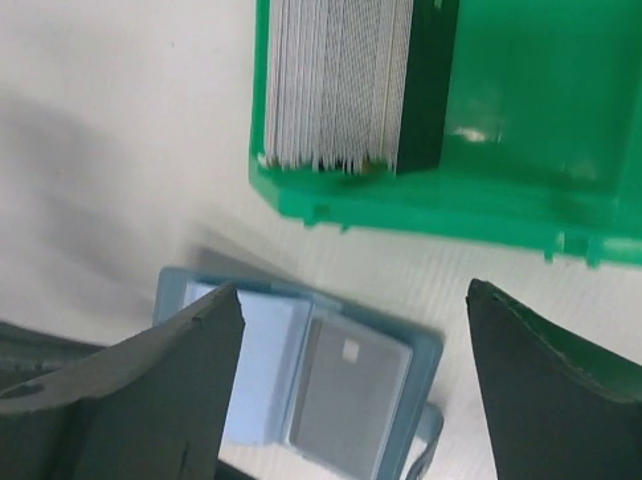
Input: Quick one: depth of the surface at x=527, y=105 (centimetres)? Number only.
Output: 22.6
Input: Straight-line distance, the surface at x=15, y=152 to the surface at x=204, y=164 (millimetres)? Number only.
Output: 139
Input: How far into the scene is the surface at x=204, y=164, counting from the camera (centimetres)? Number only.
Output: 29.5
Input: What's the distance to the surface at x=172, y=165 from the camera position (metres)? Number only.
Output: 0.303
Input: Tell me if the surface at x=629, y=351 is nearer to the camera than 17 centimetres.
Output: no
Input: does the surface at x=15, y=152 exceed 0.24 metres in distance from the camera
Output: yes
